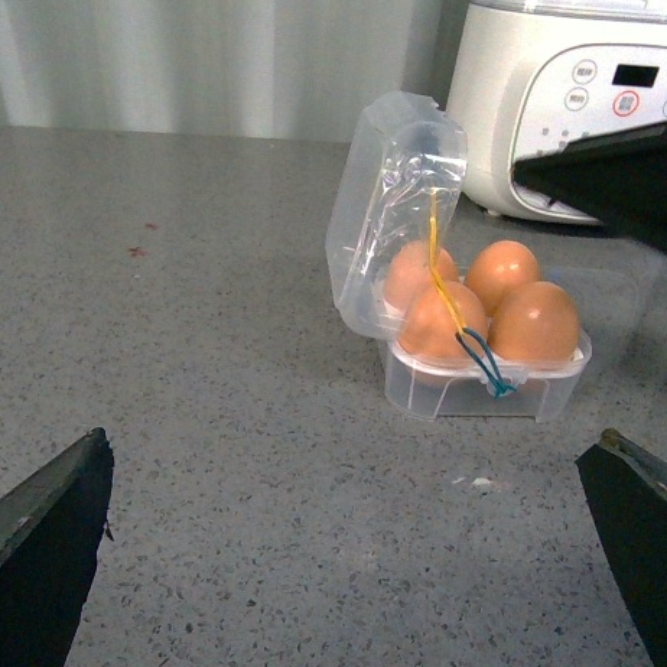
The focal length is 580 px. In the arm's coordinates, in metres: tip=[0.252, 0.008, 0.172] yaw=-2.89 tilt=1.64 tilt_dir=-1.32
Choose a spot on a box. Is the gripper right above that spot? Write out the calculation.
Box: at (433, 390)
Spot straight below the gripper: below the image
Gap right in the image ≈ 0.058 m
Gap up in the image ≈ 0.147 m
Image right, in the arm's axes = (cos(yaw), sin(yaw)) = (cos(-2.89), sin(-2.89)) = (-0.969, -0.249)
Image up, in the arm's axes = (-sin(yaw), cos(yaw)) = (0.249, -0.969)
Move = gap right × image right + gap up × image up = 0.058 × (-0.969, -0.249) + 0.147 × (0.249, -0.969) = (-0.020, -0.157) m
Goal = tip + move = (0.252, 0.008) + (-0.020, -0.157) = (0.232, -0.149) m
Distance to move = √((-0.020)² + (-0.157)²) = 0.158 m
Lined up (within 0.02 m)? 0.158 ≥ 0.02, so no
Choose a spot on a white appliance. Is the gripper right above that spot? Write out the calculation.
White appliance: at (585, 91)
Spot straight below the gripper: below the image
Gap right in the image ≈ 0.208 m
Gap up in the image ≈ 0.378 m
Image right, in the arm's axes = (cos(yaw), sin(yaw)) = (cos(-2.89), sin(-2.89)) = (-0.969, -0.249)
Image up, in the arm's axes = (-sin(yaw), cos(yaw)) = (0.249, -0.969)
Move = gap right × image right + gap up × image up = 0.208 × (-0.969, -0.249) + 0.378 × (0.249, -0.969) = (-0.107, -0.418) m
Goal = tip + move = (0.252, 0.008) + (-0.107, -0.418) = (0.145, -0.410) m
Distance to move = √((-0.107)² + (-0.418)²) = 0.431 m
Lined up (within 0.02 m)? 0.431 ≥ 0.02, so no
